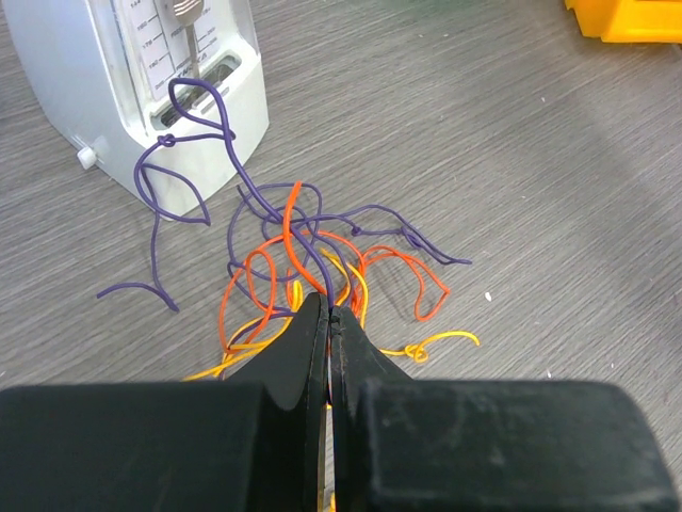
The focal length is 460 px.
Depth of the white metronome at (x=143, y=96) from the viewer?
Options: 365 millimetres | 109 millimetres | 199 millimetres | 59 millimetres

199 millimetres

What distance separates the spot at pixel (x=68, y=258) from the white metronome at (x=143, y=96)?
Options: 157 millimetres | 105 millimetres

105 millimetres

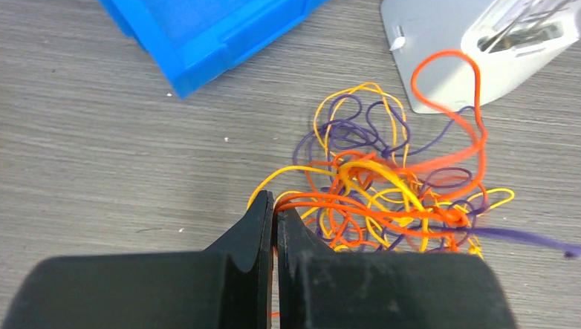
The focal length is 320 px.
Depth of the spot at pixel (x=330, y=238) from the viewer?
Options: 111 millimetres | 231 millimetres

231 millimetres

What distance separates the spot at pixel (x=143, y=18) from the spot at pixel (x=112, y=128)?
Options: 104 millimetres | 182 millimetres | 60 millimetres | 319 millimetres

104 millimetres

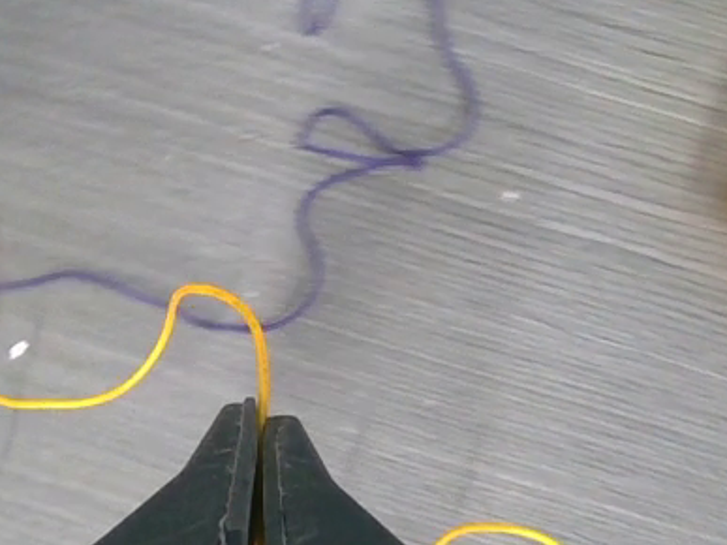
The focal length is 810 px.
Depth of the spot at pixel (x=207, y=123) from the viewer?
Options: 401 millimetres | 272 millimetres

272 millimetres

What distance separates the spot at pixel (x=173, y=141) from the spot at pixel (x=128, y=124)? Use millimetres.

16 millimetres

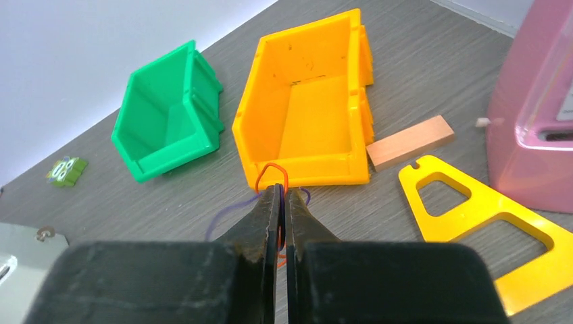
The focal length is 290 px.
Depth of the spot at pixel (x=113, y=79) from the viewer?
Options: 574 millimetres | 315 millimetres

574 millimetres

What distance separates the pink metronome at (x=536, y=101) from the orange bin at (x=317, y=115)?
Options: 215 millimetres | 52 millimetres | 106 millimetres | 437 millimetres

215 millimetres

